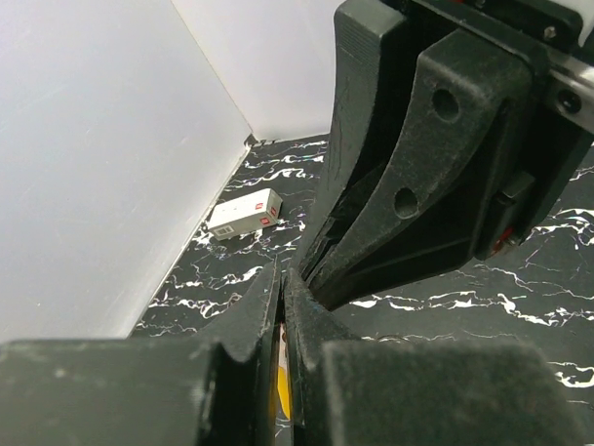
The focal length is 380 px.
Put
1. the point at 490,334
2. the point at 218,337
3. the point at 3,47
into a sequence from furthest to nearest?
the point at 3,47
the point at 490,334
the point at 218,337

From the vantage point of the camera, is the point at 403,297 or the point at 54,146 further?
the point at 54,146

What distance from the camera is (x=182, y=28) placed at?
0.72m

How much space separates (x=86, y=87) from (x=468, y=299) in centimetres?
59.8

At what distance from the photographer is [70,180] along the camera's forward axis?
55.3cm

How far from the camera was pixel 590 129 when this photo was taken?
8.5cm

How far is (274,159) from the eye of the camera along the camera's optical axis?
74.3 centimetres

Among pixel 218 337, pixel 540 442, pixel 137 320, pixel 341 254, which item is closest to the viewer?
pixel 540 442

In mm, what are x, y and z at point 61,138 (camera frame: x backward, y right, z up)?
(-544, -342, 123)

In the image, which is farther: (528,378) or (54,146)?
(54,146)

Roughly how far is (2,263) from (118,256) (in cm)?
15.8

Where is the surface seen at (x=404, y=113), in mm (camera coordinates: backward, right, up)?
(-124, 34, 35)

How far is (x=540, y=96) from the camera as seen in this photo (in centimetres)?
9.0

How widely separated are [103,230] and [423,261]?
22.05 inches

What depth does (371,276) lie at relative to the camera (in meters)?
0.15

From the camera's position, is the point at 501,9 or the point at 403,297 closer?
the point at 501,9

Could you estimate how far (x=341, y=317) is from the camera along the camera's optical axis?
16.79 inches

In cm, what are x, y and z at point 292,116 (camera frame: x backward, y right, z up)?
(-79.3, -1.0, 21.9)

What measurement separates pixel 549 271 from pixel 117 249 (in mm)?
580

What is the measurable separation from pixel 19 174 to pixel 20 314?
0.617 feet

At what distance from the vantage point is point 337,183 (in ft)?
0.45

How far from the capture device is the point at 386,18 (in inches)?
3.94

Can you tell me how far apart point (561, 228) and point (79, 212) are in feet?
2.02
